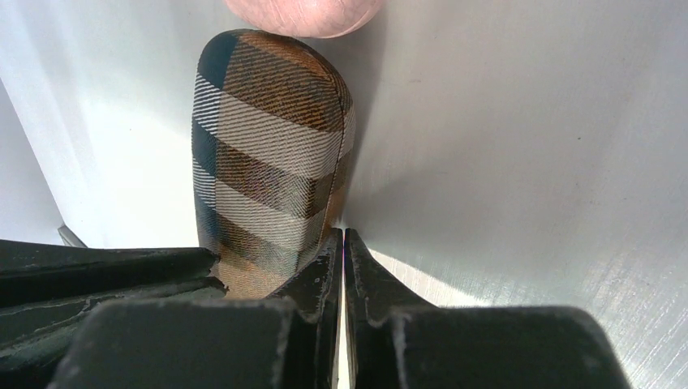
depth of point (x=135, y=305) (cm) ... 3.3
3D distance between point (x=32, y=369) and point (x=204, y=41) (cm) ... 14.6
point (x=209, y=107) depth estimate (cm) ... 11.4
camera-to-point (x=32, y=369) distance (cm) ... 11.7
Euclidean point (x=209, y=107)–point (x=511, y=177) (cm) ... 9.7
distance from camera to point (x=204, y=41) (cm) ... 16.6
